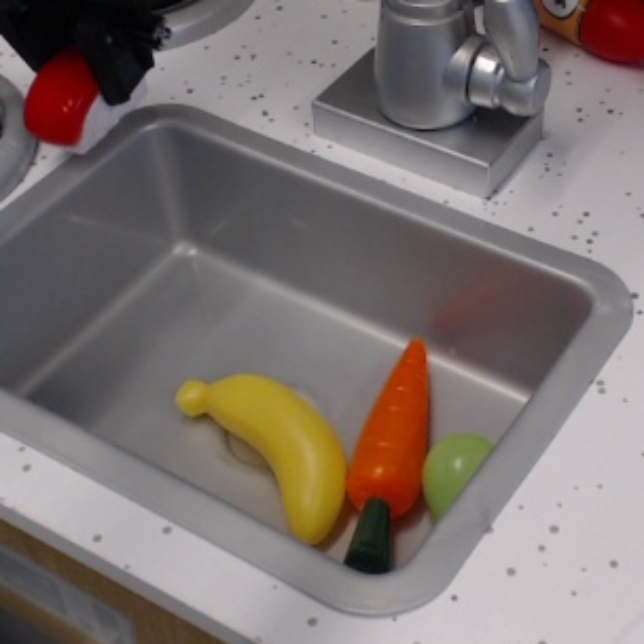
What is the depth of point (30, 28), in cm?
54.5
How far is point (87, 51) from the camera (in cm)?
52.1
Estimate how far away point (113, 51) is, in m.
0.52
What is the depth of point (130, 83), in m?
0.55
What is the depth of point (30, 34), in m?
0.55
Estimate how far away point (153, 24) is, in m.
0.51
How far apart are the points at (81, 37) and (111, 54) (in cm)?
1.3
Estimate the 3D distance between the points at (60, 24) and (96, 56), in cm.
5.4
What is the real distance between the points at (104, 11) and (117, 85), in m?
0.04
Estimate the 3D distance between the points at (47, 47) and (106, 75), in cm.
4.7
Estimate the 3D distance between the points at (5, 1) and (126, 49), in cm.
5.3
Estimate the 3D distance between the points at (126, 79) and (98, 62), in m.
0.01
